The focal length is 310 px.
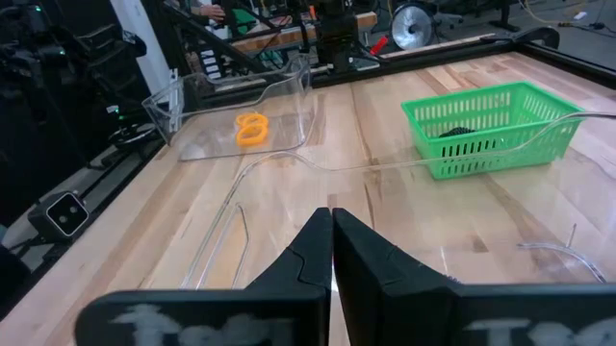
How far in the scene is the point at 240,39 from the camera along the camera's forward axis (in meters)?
1.65

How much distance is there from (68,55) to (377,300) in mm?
924

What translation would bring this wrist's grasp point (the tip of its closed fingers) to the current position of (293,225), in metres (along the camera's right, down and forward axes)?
(-0.025, 0.036, 0.218)

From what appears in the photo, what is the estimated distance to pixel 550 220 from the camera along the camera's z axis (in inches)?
10.45

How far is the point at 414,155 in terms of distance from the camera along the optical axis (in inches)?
15.48

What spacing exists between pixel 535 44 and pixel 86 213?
812 millimetres

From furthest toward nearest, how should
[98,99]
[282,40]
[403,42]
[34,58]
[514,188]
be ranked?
1. [403,42]
2. [282,40]
3. [98,99]
4. [34,58]
5. [514,188]

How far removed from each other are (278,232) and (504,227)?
0.21 metres

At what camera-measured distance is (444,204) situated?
0.31 metres

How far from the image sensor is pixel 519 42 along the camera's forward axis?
62.8 centimetres

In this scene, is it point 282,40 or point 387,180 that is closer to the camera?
point 387,180

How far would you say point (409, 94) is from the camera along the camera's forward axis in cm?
56.3

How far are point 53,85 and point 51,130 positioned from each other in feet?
7.55

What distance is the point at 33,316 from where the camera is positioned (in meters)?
0.29

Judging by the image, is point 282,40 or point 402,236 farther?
point 282,40

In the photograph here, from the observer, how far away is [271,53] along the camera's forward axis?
1.75 metres

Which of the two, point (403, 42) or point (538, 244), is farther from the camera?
point (403, 42)

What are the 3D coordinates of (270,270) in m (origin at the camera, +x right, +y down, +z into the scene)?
(-0.008, 0.020, 0.065)

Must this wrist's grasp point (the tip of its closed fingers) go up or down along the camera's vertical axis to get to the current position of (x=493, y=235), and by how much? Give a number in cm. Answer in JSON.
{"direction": "down", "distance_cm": 3.5}

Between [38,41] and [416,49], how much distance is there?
2.808 feet

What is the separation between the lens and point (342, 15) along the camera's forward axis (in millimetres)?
633

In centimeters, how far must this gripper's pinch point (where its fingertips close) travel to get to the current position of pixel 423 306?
6.6

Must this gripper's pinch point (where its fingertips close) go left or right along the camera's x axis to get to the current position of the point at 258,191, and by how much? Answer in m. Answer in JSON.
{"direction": "left", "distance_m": 0.072}

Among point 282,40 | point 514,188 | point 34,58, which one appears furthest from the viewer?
point 282,40

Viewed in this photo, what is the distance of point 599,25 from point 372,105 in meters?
4.22

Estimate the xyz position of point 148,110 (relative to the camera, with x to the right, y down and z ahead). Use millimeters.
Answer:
(-261, -104, 513)

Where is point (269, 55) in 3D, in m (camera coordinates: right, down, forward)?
(-0.215, -0.661, 1.755)
